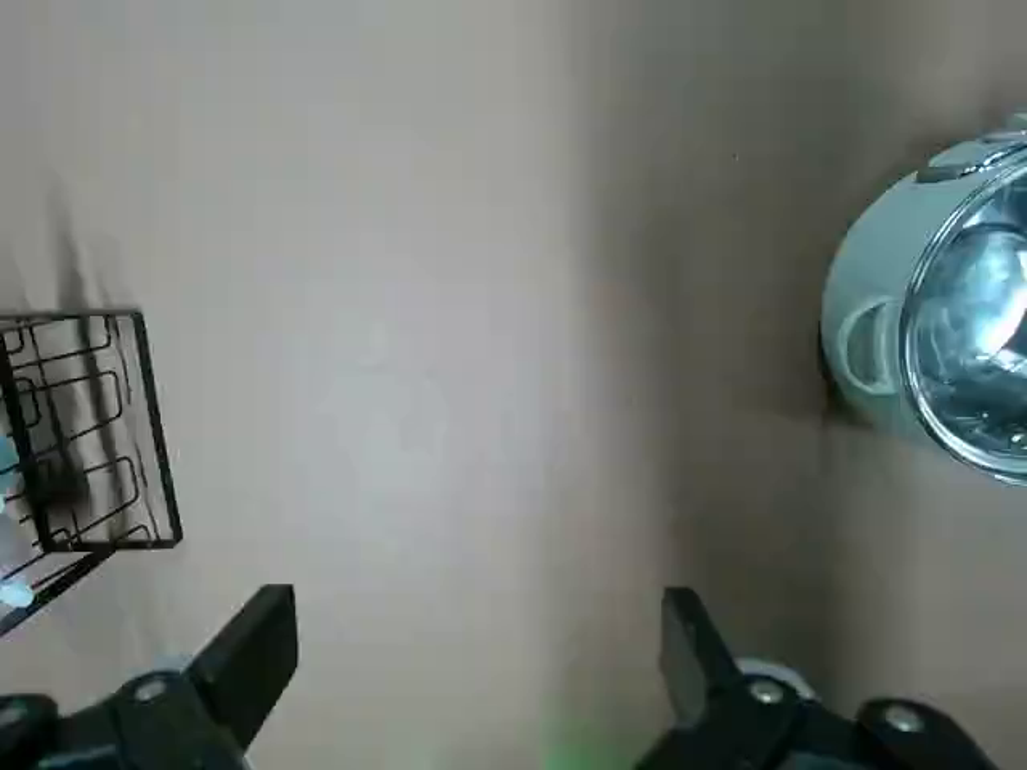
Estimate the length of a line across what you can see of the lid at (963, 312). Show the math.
True span ≈ 18.3 cm
Edges: (963, 202), (963, 459)
Span in the image = 459 - 202 = 257 px
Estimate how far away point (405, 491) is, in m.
0.60
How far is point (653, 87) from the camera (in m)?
0.52
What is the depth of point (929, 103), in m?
0.52
